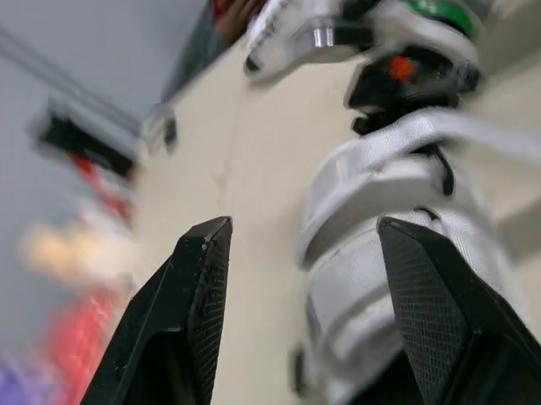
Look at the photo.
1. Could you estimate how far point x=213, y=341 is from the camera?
Roughly 7.6 centimetres.
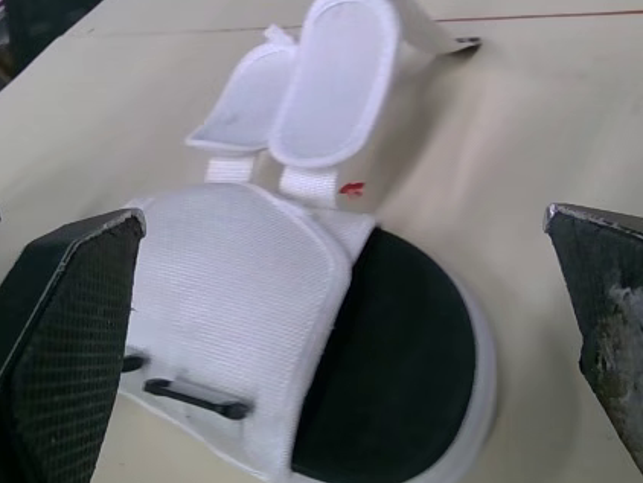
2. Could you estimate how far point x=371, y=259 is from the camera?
Roughly 23.9 centimetres.
